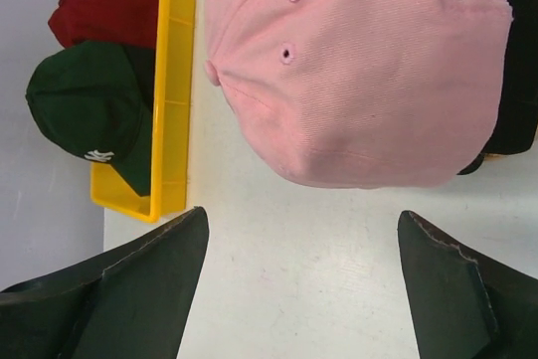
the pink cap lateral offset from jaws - 0.9 inches right
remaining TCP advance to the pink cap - 1.8 inches
